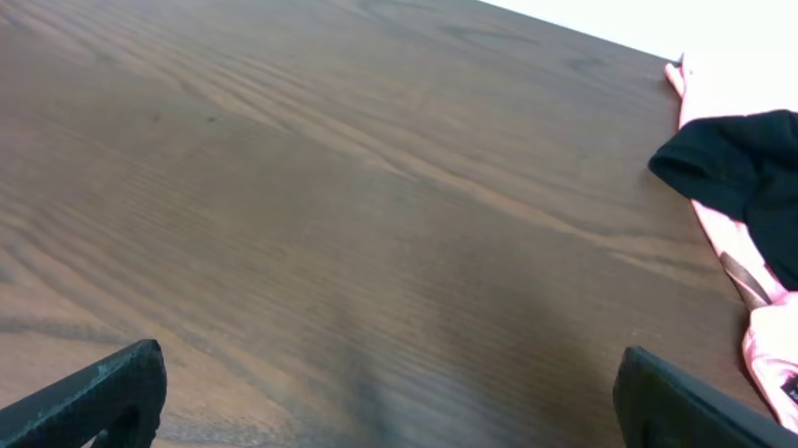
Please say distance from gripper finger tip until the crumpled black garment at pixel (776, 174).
37.7 centimetres.

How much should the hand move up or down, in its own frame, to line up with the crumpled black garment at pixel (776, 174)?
4.1 centimetres down.

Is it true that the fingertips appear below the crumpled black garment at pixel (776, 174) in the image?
Yes.

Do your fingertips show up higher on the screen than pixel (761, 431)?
Yes.

